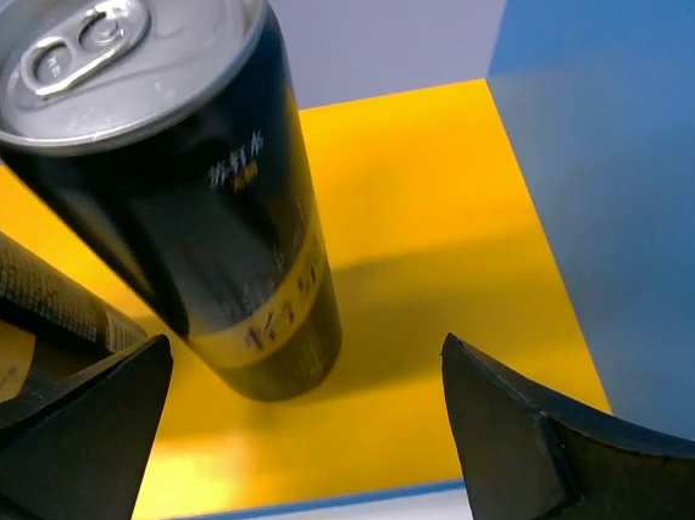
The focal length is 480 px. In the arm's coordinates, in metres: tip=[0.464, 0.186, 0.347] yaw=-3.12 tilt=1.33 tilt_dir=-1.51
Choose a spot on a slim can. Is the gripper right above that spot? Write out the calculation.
Slim can: at (146, 118)
Spot straight below the gripper: (327, 394)
Offset right in the image ≈ -0.011 m
Offset up in the image ≈ 0.010 m
Image right, in the arm's axes = (cos(yaw), sin(yaw)) = (cos(-3.12), sin(-3.12)) = (-1.000, -0.022)
Image up, in the arm's axes = (-sin(yaw), cos(yaw)) = (0.022, -1.000)
Move = offset right × image right + offset up × image up = -0.011 × (-1.000, -0.022) + 0.010 × (0.022, -1.000) = (0.011, -0.010) m
New position = tip + move = (0.464, 0.186) + (0.011, -0.010) = (0.475, 0.176) m
Length of the move = √(0.011² + (-0.010)²) = 0.015 m
Lined up (within 0.02 m)? 0.015 < 0.02, so yes
